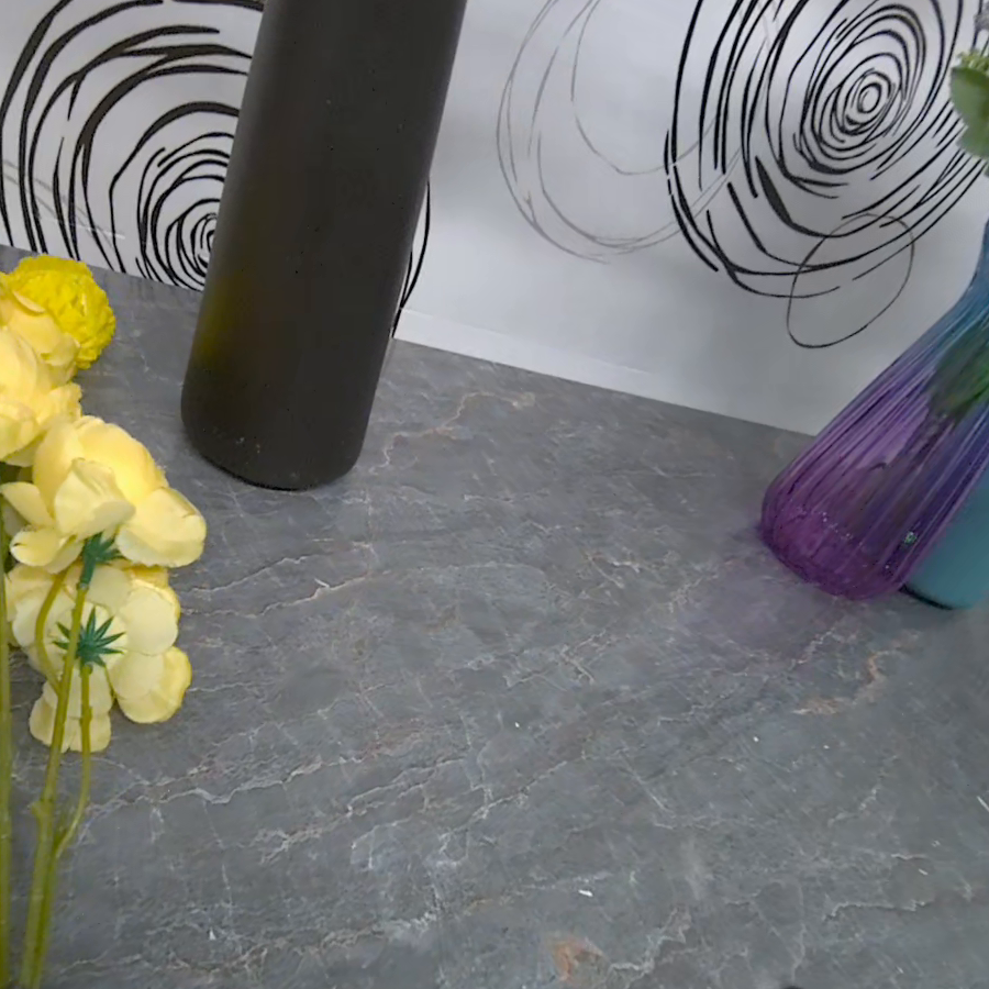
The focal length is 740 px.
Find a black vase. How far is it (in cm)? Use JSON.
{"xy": [362, 11], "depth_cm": 26.0}
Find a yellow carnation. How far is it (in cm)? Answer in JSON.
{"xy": [54, 280], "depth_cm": 35.7}
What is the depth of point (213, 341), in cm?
34.5
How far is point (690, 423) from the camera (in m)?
0.64
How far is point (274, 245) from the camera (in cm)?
31.0
